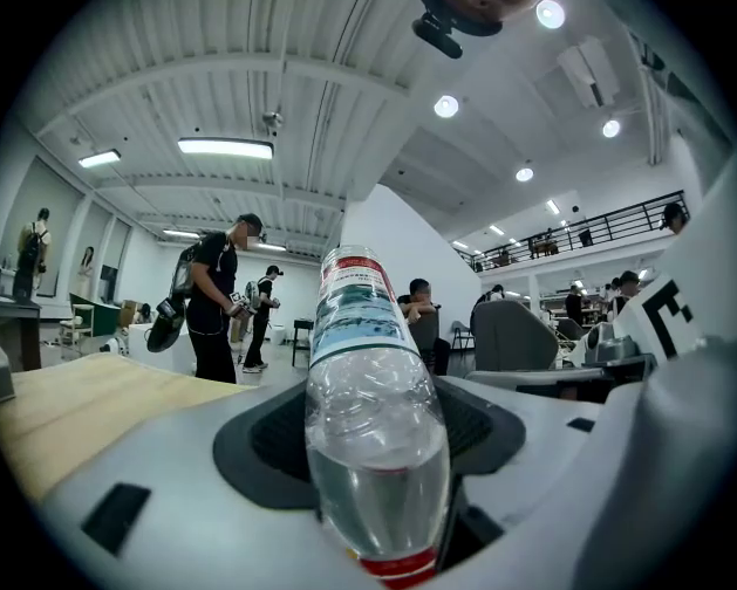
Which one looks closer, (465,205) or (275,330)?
(275,330)

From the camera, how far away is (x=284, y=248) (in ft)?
13.570

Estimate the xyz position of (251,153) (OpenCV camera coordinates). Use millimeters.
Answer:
(-1218, -1457, 1338)

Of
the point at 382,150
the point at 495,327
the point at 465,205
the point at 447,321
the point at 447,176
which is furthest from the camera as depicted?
the point at 465,205

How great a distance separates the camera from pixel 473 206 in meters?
6.136

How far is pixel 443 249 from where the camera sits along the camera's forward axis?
4025 mm

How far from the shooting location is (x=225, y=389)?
44.5 centimetres

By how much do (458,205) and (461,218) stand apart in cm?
57.0

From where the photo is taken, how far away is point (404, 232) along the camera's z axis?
11.379 feet

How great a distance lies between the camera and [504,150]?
3366mm

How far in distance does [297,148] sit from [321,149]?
11.98 inches

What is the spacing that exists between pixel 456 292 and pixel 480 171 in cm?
431.6

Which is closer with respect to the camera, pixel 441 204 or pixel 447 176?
pixel 447 176

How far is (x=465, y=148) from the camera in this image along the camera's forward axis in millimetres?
3795

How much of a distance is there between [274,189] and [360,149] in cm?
148.4

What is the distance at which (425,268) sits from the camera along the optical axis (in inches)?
142.63

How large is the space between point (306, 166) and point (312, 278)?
3.460 m

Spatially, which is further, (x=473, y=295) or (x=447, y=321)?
(x=473, y=295)

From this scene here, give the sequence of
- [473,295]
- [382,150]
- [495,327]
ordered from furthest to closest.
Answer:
[473,295], [382,150], [495,327]

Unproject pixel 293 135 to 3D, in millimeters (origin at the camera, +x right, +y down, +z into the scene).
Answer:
(-842, -1780, 1478)

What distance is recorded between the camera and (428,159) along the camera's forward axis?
4540 millimetres

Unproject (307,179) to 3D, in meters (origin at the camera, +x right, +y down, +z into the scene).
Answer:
(-0.898, -1.691, 2.250)

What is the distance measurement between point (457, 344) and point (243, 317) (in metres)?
4.345
